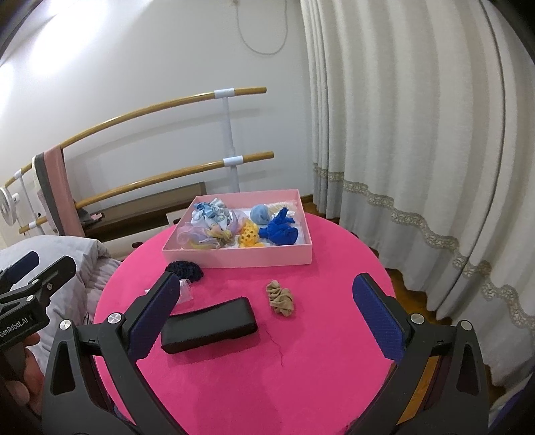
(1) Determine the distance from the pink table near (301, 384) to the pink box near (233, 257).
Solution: Roughly 24.3 cm in a straight line.
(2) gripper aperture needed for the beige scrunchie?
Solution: The beige scrunchie: about 3.6 cm.
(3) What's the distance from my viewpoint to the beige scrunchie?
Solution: The depth is 27.9 cm.
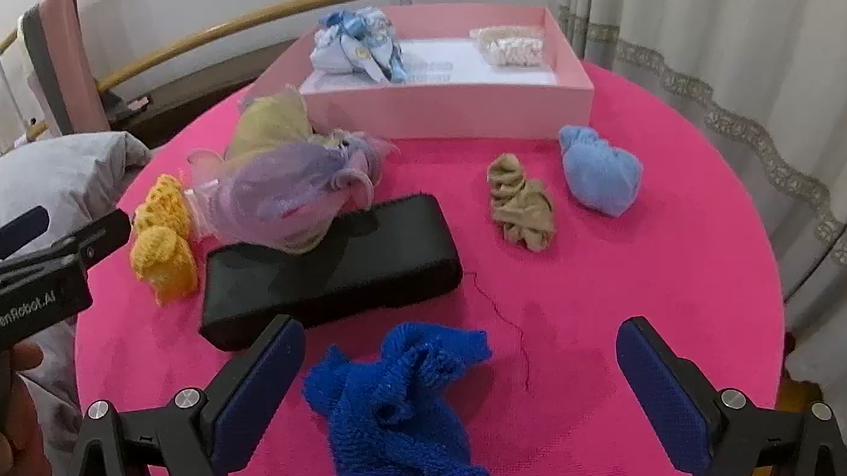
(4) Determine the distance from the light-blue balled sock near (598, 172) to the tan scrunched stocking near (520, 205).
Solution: Roughly 5.4 cm in a straight line.
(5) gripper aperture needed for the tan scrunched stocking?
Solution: The tan scrunched stocking: about 3.5 cm.
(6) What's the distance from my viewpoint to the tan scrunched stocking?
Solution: The depth is 20.3 cm.
